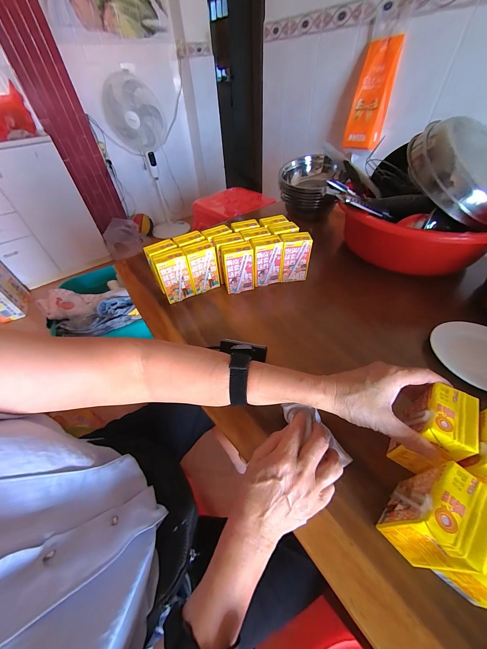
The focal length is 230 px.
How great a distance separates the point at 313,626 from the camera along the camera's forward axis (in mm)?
615

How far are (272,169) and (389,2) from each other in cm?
97.7

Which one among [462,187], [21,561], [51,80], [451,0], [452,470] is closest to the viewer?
[21,561]

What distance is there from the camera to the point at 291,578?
1.233 ft

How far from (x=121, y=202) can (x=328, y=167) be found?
2.10 meters

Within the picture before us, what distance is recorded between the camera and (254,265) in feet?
1.69

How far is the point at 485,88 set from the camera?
837 mm

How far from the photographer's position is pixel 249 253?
0.49 metres

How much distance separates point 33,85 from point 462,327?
280.1 cm

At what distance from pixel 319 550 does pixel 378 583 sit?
59mm

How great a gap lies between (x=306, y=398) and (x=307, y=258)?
0.36 meters

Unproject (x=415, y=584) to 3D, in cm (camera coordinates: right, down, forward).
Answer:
(17.2, 26.0, 23.2)

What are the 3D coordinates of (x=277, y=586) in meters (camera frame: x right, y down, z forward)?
(0.056, 0.422, 0.374)

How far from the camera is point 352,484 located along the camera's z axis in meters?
0.29

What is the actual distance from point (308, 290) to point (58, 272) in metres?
2.24

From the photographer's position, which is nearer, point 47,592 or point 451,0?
point 47,592

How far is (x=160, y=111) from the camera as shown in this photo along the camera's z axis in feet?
5.58

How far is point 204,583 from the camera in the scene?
0.793ft

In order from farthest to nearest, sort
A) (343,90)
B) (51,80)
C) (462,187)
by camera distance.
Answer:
(51,80)
(343,90)
(462,187)

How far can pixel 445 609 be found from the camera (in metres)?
0.22

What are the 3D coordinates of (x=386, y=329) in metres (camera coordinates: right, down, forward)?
(0.287, 0.011, 0.464)

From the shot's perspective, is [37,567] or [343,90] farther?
[343,90]

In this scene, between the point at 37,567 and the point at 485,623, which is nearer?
the point at 37,567
